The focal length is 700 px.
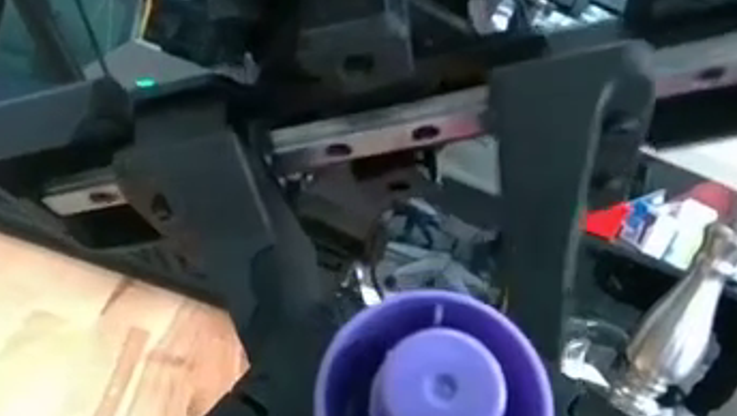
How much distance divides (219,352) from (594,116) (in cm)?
48.7

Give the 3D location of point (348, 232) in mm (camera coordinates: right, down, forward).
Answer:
(-19, 22, 628)

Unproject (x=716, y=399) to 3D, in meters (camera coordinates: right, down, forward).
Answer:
(1.639, 0.908, 3.361)

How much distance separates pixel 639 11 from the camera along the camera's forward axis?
0.473 feet

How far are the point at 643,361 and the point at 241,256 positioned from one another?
559 mm

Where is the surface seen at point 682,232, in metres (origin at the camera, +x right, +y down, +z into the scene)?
(1.083, 0.086, 2.464)

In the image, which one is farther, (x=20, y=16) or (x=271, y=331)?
(x=20, y=16)

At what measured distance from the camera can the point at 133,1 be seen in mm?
2660

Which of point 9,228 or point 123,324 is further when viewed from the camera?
point 9,228

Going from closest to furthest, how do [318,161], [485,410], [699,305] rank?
[485,410] < [318,161] < [699,305]

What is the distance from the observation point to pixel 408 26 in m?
0.148

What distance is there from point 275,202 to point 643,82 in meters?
0.080

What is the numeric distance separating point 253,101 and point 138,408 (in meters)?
0.365

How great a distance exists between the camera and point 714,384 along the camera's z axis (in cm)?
333.6

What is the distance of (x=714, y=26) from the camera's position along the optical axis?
0.138 metres

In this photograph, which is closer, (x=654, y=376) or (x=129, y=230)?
(x=129, y=230)

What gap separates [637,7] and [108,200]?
4.91 inches

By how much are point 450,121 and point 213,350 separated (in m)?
0.457

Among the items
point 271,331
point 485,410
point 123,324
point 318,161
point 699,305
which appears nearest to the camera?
point 485,410

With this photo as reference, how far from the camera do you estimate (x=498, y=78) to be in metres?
0.137

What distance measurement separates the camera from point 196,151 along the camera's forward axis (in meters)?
0.146

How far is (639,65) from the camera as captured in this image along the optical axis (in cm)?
13.7

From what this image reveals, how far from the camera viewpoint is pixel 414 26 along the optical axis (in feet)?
0.497
